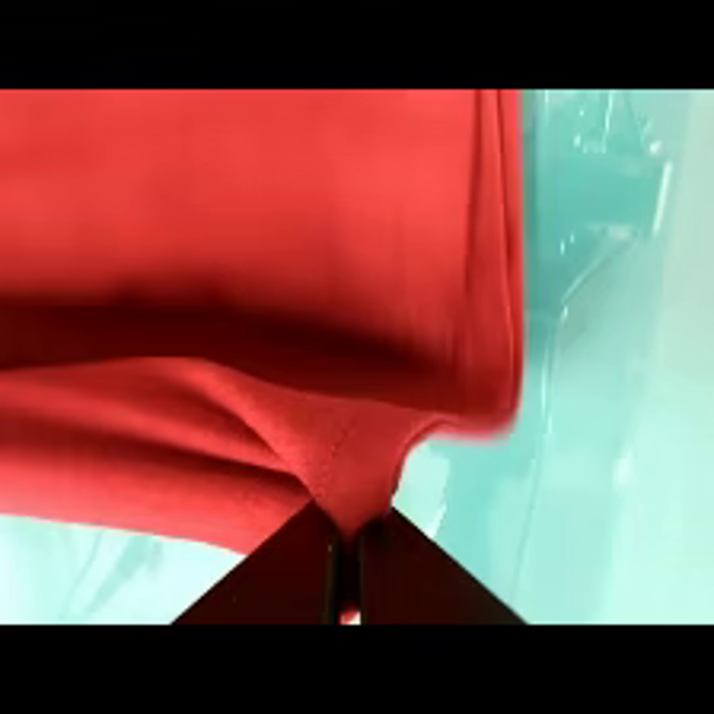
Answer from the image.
Is point column 387, row 227 at a shallower depth than point column 533, row 530?
Answer:
Yes.
Is point column 559, row 400 at a shallower depth than point column 364, row 521?
Answer:
No.
Is point column 479, row 247 at a shallower depth than point column 702, row 524?
Answer:
Yes.
Under 600 millimetres from the camera, point column 546, row 336?
Answer:
Yes.
